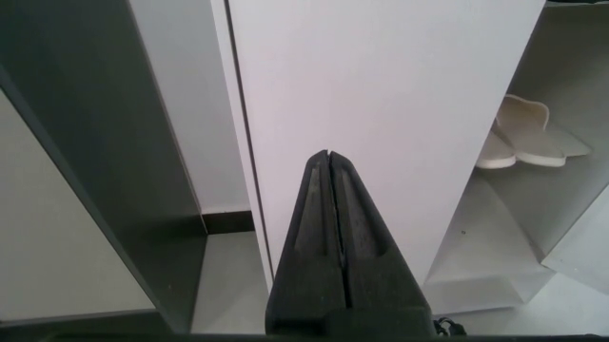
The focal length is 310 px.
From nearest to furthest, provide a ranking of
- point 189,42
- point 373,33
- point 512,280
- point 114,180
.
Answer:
1. point 373,33
2. point 114,180
3. point 189,42
4. point 512,280

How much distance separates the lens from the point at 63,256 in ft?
1.26

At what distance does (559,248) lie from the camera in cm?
48.5

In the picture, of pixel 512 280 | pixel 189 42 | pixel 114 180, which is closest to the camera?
pixel 114 180

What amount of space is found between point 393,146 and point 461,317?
47.2 cm

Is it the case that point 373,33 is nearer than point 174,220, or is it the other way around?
point 373,33

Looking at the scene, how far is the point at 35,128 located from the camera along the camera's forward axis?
0.897 ft

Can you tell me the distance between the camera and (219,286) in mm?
655

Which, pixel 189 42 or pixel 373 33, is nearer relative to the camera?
pixel 373 33

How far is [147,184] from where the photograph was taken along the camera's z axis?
1.531 feet

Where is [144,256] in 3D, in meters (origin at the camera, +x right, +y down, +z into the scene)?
(-0.232, 0.117, 0.440)

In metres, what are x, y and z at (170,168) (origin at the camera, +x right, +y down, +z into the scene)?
(-0.246, -0.013, 0.563)

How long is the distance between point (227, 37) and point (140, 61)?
0.31 m

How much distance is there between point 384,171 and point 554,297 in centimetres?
56.5

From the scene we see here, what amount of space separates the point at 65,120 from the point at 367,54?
29.6cm

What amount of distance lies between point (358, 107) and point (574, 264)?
18.63 inches

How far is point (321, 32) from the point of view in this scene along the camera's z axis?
0.24 meters

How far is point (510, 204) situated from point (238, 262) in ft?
1.90

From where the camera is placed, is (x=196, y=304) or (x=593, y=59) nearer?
(x=593, y=59)

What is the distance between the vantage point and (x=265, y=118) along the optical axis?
0.926ft

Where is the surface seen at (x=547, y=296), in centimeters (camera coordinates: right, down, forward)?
(49.0, 24.6, 62.0)

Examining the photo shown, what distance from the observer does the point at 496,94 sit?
0.28m

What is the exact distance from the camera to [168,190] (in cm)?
54.6
